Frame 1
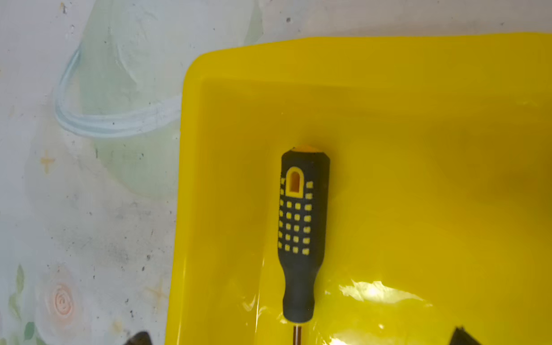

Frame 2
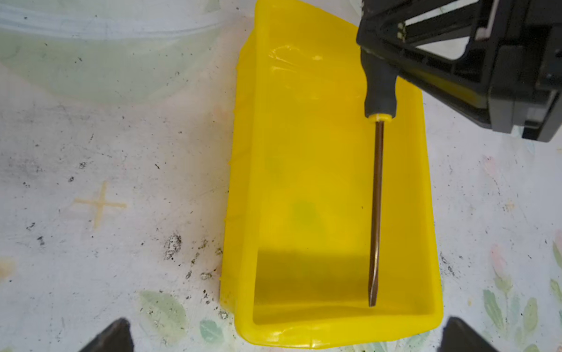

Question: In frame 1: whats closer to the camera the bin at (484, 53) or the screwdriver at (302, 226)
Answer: the bin

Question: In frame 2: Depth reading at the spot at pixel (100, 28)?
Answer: 25.1 cm

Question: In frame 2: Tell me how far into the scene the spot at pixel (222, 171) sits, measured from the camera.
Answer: 27.0 cm

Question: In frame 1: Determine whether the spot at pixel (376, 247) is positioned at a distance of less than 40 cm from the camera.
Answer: yes

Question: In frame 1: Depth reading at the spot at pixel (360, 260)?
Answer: 17.6 cm

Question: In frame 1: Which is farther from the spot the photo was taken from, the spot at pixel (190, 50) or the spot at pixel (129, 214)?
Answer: the spot at pixel (129, 214)

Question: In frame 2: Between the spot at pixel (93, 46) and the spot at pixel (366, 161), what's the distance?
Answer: 26.6 cm

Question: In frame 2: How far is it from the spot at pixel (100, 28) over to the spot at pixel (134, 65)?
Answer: 3.6 cm

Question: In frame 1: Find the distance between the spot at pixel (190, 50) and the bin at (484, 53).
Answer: 20.1 cm

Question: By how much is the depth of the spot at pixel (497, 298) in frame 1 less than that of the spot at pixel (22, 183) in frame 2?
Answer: 7.1 cm

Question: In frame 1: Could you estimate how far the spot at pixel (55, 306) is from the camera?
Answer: 33.4 cm

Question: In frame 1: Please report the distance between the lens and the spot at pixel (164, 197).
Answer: 25.3 cm

